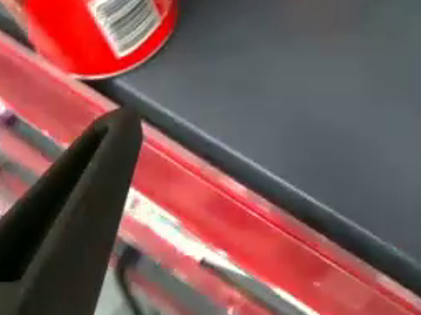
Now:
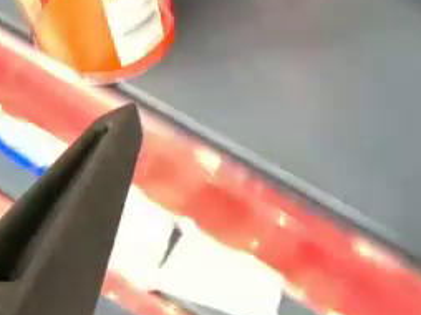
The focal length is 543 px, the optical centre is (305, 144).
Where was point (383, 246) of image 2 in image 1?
[366, 262]
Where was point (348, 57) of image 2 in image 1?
[350, 32]
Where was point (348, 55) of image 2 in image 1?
[350, 30]
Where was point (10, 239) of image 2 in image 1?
on the gripper
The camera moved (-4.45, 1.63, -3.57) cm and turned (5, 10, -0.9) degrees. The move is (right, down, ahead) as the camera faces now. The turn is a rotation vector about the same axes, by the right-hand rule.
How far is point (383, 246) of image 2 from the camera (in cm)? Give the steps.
Same point in image 1: (366, 262)
Lens distortion: small
Corrected for the turn = (366, 262) rotated by (-5, -10, 0.9) degrees = (269, 312)
Disparity in x = 269 − 383 = -114 px
Pixels from centre = 269 − 305 = -36 px
Depth = (focal length × move right − pixels from centre × move ahead) / disparity = (543 × (-4.45) − (-36) × (-3.57)) / (-114) = (-2416.35 − 128.52) / (-114) = -2544.87 / (-114) = 22.3 cm
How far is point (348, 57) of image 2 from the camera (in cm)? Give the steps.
Same point in image 1: (350, 32)
Lens distortion: small
Corrected for the turn = (350, 32) rotated by (-5, -10, 0.9) degrees = (256, 81)
Disparity in x = 256 − 348 = -92 px
Pixels from centre = 256 − 305 = -49 px
Depth = (focal length × move right − pixels from centre × move ahead) / disparity = (543 × (-4.45) − (-49) × (-3.57)) / (-92) = (-2416.35 − 174.93) / (-92) = -2591.28 / (-92) = 28.2 cm
